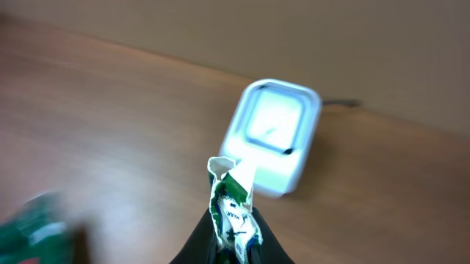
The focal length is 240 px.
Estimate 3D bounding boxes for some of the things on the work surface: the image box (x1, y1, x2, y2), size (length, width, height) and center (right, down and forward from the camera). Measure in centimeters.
white plastic container: [220, 79, 322, 197]; [11.5, 10.0, 9.0]; [4.7, 0.8, 31.7] cm

